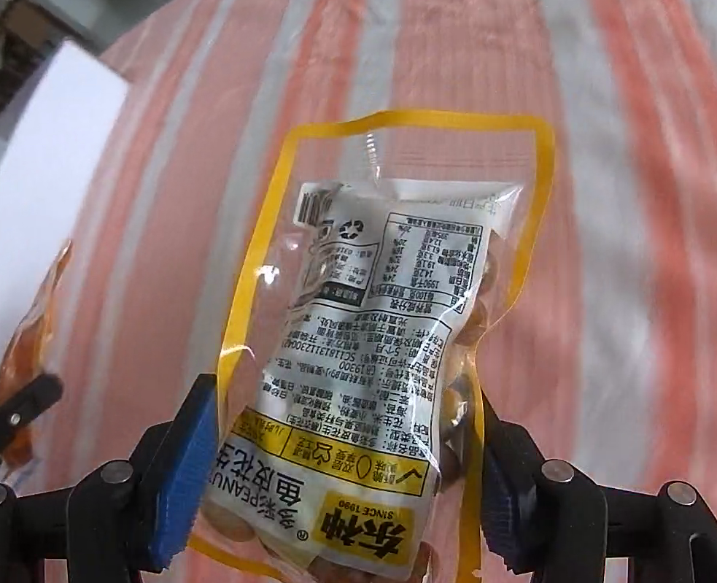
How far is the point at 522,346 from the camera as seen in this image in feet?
0.481

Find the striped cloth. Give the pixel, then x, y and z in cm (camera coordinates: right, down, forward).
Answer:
[667, 112], at (12.5, -6.9, 13.9)

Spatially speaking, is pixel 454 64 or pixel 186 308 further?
pixel 186 308

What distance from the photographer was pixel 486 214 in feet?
0.344

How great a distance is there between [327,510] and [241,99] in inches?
10.83

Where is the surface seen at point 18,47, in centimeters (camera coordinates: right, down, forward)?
(-308.2, -219.1, 277.3)

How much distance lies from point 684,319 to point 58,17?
4738 mm

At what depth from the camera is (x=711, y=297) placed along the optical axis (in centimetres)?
11.6

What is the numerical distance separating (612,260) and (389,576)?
0.121 metres

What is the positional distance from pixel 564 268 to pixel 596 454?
0.065 m

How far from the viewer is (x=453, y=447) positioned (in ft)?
0.320

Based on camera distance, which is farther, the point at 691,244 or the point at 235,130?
the point at 235,130

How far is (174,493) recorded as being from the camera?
0.072 m

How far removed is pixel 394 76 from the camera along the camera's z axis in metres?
0.217

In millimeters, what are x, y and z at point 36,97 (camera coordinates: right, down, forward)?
(-309, -184, 321)

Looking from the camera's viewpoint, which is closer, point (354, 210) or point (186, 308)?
point (354, 210)

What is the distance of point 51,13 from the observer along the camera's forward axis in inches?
111.70

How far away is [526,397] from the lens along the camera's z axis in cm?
14.0
